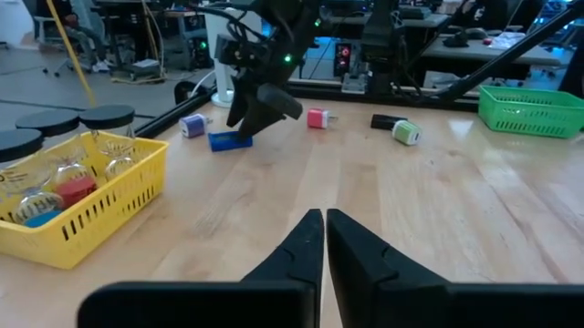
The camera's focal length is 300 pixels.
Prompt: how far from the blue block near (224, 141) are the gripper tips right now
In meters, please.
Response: 0.349 m.

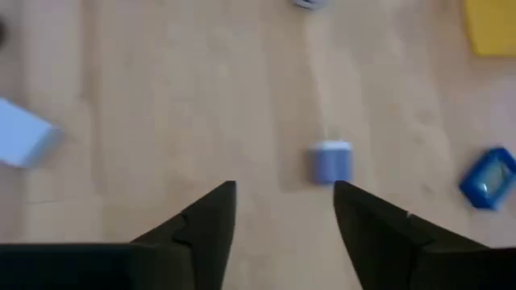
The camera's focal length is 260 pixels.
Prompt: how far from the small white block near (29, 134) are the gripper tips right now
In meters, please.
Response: 0.184 m.

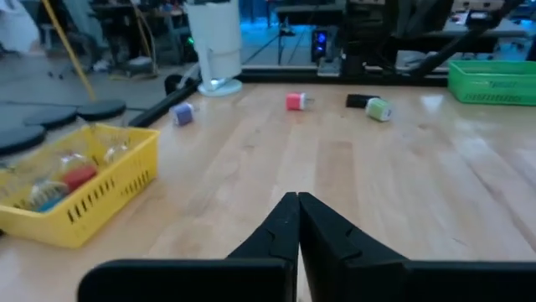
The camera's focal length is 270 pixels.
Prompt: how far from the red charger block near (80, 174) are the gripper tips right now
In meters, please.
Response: 0.292 m.

